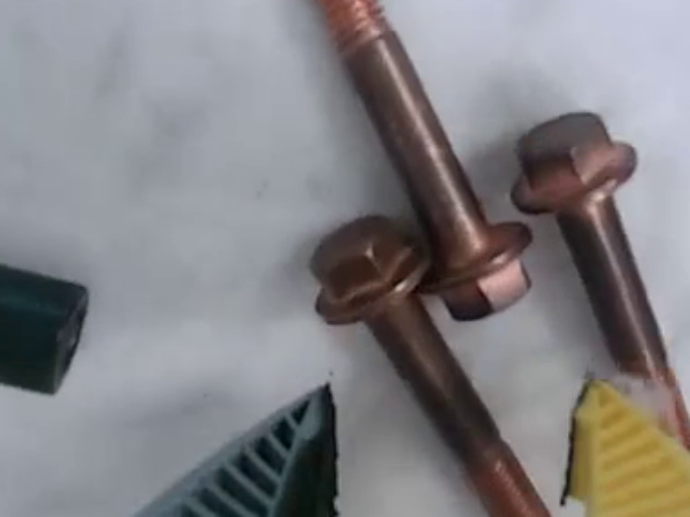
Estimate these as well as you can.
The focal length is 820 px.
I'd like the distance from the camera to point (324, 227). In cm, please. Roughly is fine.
14 centimetres.

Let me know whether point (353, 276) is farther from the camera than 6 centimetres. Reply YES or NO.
YES

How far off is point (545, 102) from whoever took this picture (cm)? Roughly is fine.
Approximately 14 centimetres.

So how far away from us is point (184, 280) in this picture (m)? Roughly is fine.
Approximately 0.14 metres.

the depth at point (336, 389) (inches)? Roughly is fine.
Depth: 6 inches.

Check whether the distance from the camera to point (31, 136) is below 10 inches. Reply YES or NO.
YES

